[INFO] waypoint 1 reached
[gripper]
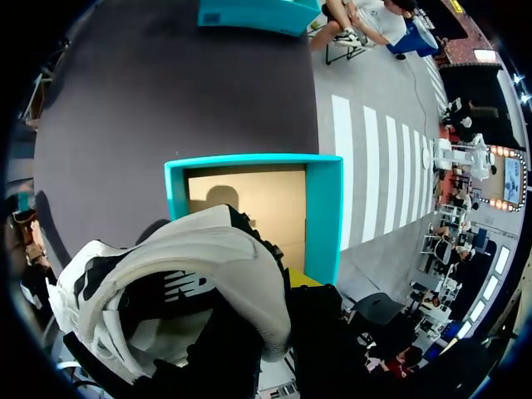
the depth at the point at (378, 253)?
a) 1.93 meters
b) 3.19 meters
a
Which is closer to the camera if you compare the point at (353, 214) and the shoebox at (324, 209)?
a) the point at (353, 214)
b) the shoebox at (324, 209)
b
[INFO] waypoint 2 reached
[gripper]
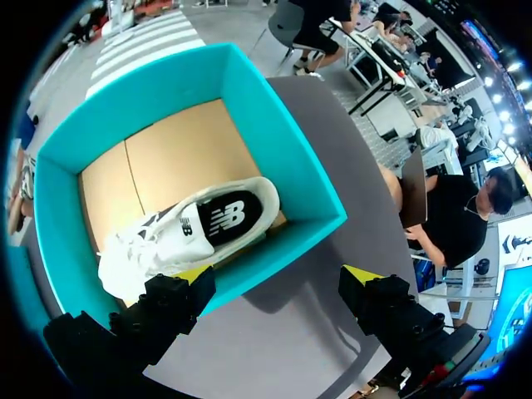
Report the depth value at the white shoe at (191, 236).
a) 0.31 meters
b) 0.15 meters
b
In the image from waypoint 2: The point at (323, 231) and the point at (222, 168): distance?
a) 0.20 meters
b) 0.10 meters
a
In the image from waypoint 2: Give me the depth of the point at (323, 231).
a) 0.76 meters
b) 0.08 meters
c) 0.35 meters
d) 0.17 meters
d
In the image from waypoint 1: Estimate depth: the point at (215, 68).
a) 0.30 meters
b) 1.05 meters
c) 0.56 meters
a
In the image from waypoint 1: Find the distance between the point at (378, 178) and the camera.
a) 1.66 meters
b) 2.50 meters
a
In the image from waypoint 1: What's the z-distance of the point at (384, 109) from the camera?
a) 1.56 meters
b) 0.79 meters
a
